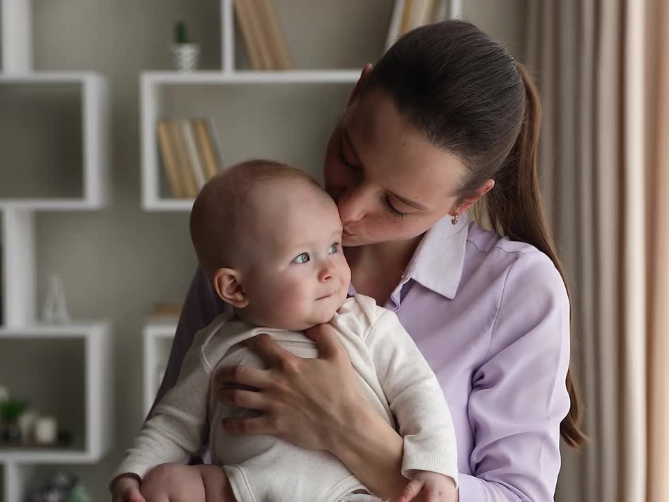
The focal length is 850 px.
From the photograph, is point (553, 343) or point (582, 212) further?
point (582, 212)

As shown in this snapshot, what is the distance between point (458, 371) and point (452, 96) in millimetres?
436

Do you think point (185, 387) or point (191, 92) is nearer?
point (185, 387)

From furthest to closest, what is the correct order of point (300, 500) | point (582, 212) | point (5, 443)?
point (5, 443) > point (582, 212) > point (300, 500)

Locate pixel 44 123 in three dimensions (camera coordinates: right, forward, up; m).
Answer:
(-1.09, 3.20, 0.48)

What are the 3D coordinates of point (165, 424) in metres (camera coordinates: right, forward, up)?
(-0.25, 1.25, -0.26)

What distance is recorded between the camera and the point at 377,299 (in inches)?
57.4

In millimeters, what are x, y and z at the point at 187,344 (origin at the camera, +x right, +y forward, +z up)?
(-263, 1520, -167)

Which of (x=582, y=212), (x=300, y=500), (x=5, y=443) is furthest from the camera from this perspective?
(x=5, y=443)

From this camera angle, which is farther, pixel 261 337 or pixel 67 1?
pixel 67 1

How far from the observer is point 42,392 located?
10.8 ft

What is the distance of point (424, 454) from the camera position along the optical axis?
3.74ft

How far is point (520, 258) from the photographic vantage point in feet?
4.49

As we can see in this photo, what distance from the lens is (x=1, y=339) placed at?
3.27 meters

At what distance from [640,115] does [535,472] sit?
1.28 meters

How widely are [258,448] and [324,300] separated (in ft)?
0.75

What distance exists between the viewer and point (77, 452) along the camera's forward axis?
9.90 feet

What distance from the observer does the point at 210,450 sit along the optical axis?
4.17 ft

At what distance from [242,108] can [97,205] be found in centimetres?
66

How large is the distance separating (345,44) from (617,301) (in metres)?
1.44

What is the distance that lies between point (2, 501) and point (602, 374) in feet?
7.67

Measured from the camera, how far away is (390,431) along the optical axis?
3.85 ft

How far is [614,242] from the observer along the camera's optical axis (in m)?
2.40
